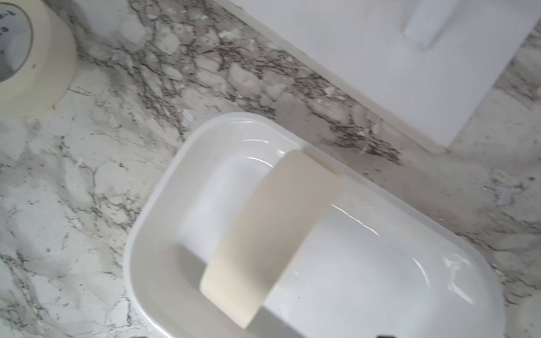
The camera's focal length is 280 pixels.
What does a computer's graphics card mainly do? It processes and produces the images shown on the screen.
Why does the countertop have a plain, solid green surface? It doesn't; it has a marble-like pattern.
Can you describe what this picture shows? A cream roll stands on its edge in a white tray on a marbled surface, with a roll of tape and a flat white object nearby.
What's the camera's distance to the boxed roll at pixel x=263, y=242? It's 14.5cm away.
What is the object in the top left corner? A roll of cream-coloured tape.
